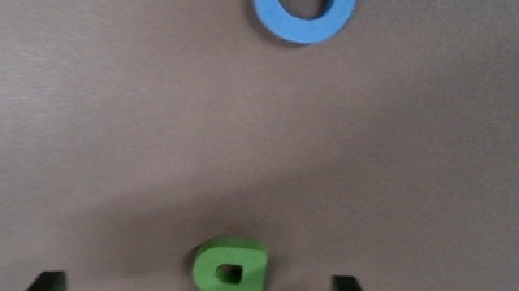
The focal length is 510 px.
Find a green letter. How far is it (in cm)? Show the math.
Position in the image: (230, 264)
Endpoints: (194, 279), (263, 288)
Apparent size = √((263 - 194)² + (288 - 279)²) = 70 px
Physical size ≈ 2.4 cm
Depth = focal length × physical size / apparent size = 510 × 2.4 / 70 = 17.5 cm
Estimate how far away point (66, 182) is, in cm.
17.5
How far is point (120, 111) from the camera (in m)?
0.172
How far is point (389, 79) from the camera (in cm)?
17.4
